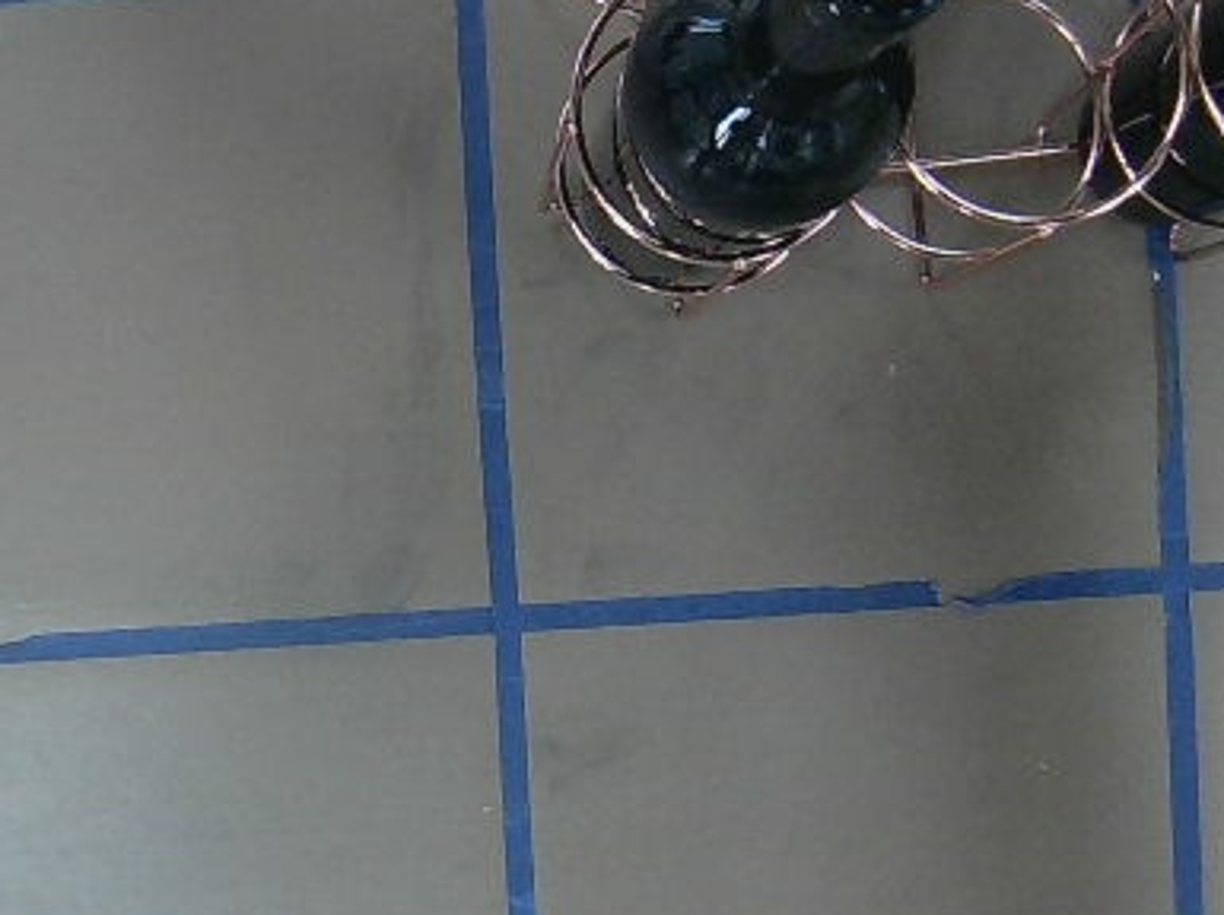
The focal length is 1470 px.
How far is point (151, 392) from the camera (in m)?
0.534
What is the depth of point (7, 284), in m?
0.534
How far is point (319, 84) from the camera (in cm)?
52.7
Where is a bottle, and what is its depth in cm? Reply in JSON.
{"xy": [767, 77], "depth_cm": 33.9}
